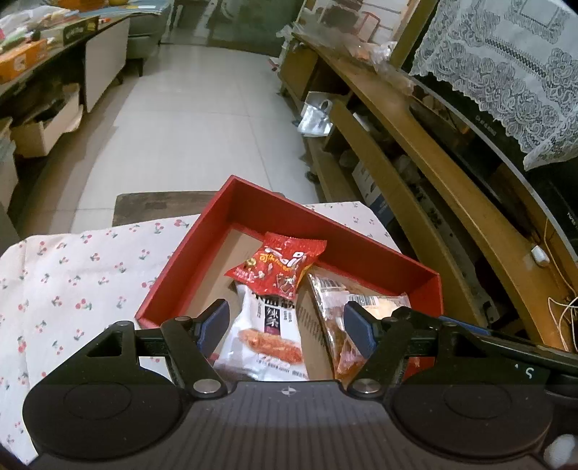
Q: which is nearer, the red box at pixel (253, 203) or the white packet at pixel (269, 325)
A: the white packet
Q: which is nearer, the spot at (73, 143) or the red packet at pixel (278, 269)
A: the red packet at pixel (278, 269)
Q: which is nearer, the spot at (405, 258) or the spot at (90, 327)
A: the spot at (90, 327)
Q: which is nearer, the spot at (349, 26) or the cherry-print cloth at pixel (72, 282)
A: the cherry-print cloth at pixel (72, 282)
